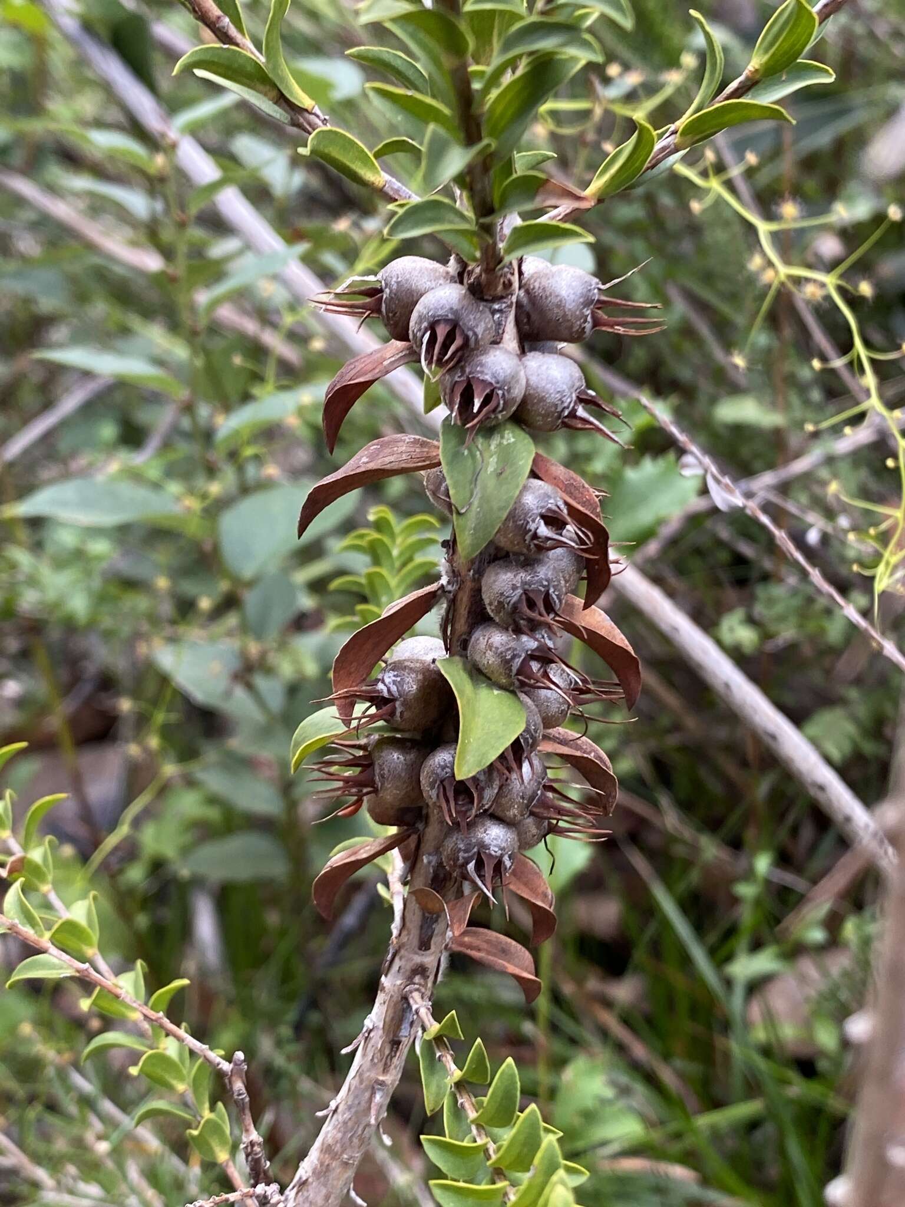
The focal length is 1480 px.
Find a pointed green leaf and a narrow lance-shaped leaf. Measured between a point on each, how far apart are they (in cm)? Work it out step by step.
Pointed green leaf: at (483, 478), depth: about 10.0 cm
Narrow lance-shaped leaf: at (378, 642), depth: about 11.3 cm
Gap across the image: about 1.4 cm
Depth gap = 11.3 - 10.0 = 1.3 cm
Total distance = sqrt(gap across the image^2 + depth gap^2) = sqrt(1.4^2 + 1.3^2) = 1.9 cm
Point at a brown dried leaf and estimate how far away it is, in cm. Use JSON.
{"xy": [583, 517], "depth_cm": 10.6}
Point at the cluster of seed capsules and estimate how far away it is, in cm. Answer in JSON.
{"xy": [509, 570], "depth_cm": 10.6}
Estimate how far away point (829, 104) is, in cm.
31.7
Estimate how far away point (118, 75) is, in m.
0.251
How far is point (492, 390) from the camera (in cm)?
10.0
